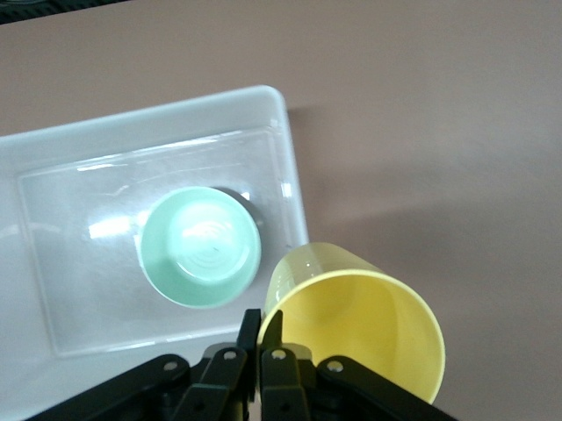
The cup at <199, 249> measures 127 mm across.
